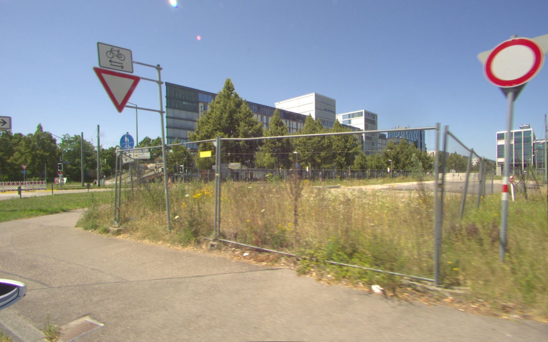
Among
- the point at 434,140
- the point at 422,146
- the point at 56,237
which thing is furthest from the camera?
the point at 56,237

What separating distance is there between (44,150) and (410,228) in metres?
72.8

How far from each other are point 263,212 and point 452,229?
11.7 feet

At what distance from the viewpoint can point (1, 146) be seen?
58.5 m

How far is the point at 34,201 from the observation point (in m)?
15.6

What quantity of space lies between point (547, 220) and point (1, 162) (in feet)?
255

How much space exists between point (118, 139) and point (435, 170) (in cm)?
982

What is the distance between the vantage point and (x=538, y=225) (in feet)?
15.1

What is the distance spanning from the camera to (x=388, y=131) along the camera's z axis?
358 centimetres

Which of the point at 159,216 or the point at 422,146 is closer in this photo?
the point at 422,146

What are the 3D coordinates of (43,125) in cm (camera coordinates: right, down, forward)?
(-4885, -1032, 5923)

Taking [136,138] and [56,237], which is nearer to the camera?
[56,237]

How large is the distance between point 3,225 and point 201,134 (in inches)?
1090

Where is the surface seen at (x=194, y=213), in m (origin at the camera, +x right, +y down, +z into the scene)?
(-1.83, 0.83, 6.41)

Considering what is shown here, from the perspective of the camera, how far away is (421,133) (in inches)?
137

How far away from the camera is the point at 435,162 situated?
441 cm

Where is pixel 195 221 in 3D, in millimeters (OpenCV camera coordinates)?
(-1680, 933, 5933)

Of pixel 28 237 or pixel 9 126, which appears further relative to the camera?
pixel 9 126

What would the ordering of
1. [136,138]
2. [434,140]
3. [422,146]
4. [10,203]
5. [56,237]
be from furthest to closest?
[136,138]
[10,203]
[56,237]
[434,140]
[422,146]

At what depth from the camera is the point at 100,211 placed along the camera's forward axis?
833 centimetres

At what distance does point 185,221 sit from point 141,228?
4.32 ft

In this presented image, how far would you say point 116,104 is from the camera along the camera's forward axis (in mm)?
5494

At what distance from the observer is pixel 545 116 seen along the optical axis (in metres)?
37.8
